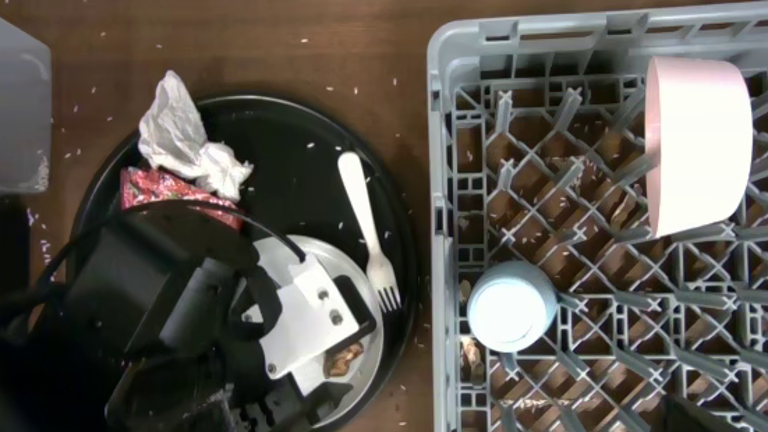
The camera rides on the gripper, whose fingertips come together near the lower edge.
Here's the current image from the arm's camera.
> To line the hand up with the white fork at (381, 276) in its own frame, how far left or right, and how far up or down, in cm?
left: 5.3 centimeters, down: 13.0 centimeters
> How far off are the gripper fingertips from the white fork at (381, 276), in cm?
33.9 centimeters
